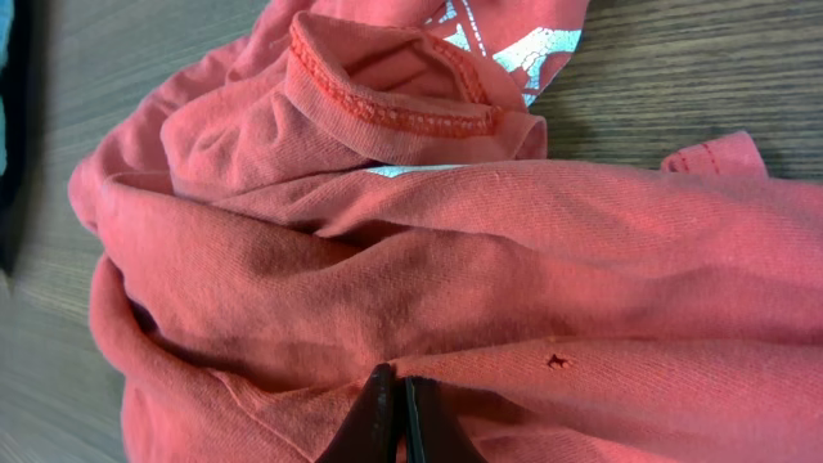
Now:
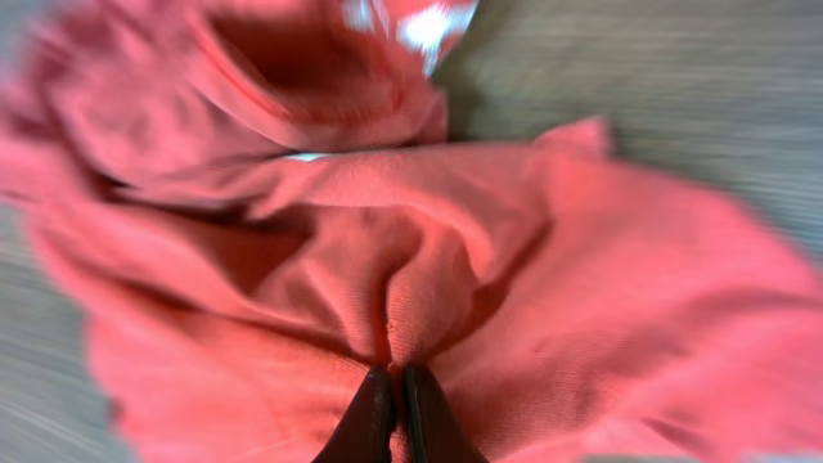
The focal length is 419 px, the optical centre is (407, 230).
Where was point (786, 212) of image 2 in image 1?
out of view
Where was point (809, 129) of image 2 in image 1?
out of view
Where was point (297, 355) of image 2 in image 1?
hidden
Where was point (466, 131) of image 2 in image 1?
hidden
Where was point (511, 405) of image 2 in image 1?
out of view
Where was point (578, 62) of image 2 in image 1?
[702, 86]
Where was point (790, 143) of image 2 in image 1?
out of view
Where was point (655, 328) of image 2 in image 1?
out of view
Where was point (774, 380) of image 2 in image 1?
out of view
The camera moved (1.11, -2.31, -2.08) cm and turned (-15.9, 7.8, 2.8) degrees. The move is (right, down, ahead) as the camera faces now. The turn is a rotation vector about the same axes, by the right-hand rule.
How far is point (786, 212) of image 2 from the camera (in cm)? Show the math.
In image 1: out of view, so can't triangulate
Depth by eye ~ 12.2 cm
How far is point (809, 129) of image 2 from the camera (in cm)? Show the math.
In image 1: out of view, so can't triangulate
Depth by eye ~ 11.6 cm
